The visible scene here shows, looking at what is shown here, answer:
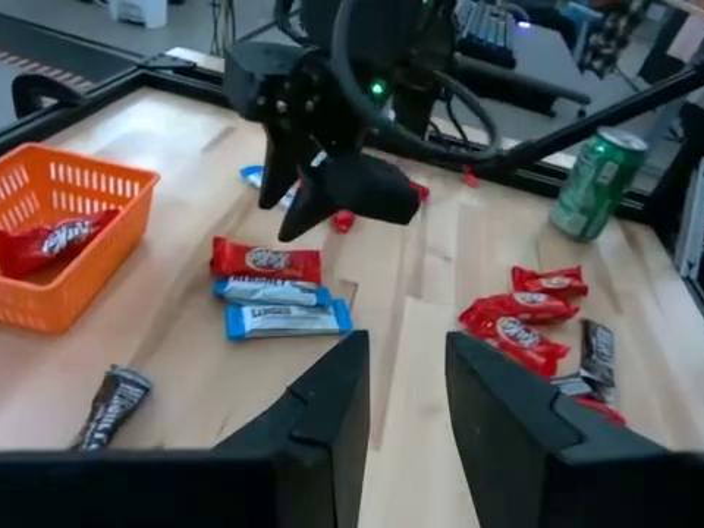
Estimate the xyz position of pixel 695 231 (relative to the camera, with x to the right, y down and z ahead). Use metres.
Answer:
(0.422, -0.041, 0.566)

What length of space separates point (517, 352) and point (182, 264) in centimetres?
28.7

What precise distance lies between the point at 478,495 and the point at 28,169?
0.439 metres

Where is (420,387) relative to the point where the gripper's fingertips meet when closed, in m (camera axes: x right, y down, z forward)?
(0.037, 0.072, 0.241)

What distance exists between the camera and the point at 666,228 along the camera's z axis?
622 millimetres

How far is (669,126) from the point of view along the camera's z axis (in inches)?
126.48

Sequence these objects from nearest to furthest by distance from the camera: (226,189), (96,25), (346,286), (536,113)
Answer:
(346,286)
(226,189)
(536,113)
(96,25)

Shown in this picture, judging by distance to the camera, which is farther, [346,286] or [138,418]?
[346,286]

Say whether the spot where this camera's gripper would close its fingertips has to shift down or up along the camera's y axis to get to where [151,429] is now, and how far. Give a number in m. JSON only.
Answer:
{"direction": "down", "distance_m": 0.079}

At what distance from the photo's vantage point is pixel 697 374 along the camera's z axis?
420 mm

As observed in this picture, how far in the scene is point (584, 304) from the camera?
1.545 feet

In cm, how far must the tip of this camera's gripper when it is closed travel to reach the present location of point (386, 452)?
22.0

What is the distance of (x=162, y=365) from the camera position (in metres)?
0.322

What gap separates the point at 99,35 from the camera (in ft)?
10.828

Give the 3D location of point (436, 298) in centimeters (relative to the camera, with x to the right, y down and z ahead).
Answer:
(7.7, 3.1, 43.2)

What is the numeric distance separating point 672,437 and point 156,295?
415 mm

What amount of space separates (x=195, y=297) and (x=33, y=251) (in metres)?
0.116

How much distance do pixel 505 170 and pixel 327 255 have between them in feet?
1.056

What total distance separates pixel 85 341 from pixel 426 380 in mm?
241

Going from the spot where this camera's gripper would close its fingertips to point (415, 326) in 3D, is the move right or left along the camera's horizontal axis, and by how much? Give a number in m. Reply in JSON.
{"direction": "right", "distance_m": 0.040}

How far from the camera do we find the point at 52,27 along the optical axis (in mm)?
3280

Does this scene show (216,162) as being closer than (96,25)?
Yes

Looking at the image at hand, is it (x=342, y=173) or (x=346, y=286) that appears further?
(x=346, y=286)

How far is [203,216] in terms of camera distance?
1.506 feet

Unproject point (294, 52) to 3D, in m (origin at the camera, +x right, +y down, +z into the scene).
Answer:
(-0.037, -0.138, 0.310)

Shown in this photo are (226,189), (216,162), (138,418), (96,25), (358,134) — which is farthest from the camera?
(96,25)

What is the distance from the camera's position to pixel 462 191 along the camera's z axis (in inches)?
23.88
